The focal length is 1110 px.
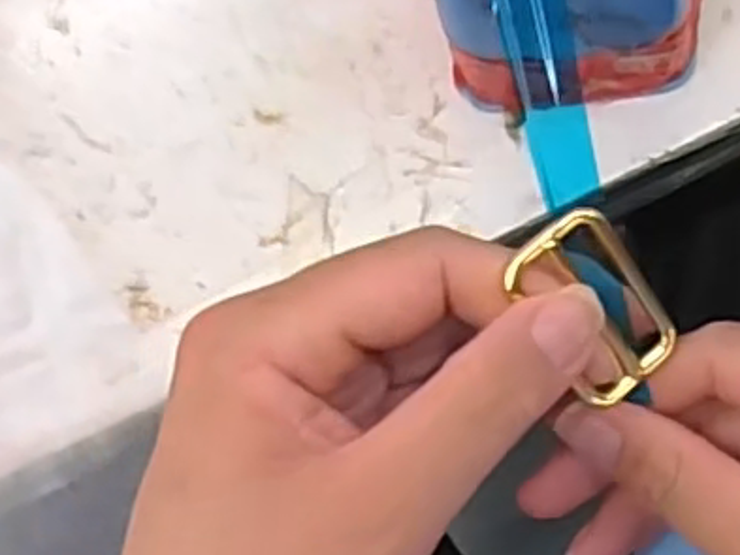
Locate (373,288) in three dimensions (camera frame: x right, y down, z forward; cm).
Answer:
(0.2, 0.3, 25.0)

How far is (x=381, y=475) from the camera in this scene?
0.229 m

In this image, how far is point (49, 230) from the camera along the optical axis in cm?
35.3

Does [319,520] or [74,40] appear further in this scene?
[74,40]

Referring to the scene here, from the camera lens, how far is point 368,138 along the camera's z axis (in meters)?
0.352

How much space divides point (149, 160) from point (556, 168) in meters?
0.128

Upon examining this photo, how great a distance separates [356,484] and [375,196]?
13.8cm

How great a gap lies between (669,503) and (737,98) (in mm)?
134

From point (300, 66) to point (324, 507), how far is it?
177 mm

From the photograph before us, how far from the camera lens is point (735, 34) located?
327mm

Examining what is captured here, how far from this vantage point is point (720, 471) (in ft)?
0.827

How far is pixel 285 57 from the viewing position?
0.366m

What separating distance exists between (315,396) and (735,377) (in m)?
0.098

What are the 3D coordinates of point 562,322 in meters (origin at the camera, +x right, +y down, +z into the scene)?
(0.043, 0.010, 0.245)

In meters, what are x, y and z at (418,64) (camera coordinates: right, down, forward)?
(0.017, -0.065, 0.352)

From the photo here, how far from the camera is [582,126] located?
33.1cm

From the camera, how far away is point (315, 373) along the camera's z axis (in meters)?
0.247

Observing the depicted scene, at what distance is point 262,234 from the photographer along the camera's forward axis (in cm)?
35.8

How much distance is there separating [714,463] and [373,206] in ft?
0.464
